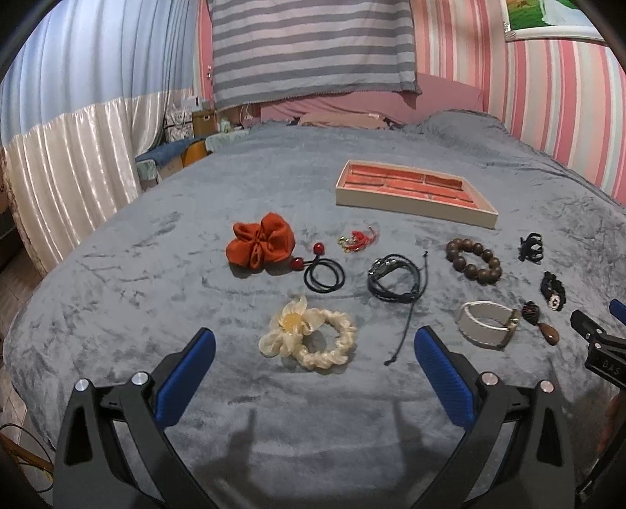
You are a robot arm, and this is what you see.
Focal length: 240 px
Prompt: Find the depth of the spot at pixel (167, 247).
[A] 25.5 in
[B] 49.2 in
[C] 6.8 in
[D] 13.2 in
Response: D

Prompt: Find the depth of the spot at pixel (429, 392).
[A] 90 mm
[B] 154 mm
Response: B

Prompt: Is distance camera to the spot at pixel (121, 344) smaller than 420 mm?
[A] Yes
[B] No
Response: A

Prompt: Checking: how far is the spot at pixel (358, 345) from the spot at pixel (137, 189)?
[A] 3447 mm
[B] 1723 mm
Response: B

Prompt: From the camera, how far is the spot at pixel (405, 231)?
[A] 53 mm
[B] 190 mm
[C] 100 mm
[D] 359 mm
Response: D

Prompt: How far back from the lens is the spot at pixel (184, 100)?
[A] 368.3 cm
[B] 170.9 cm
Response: B

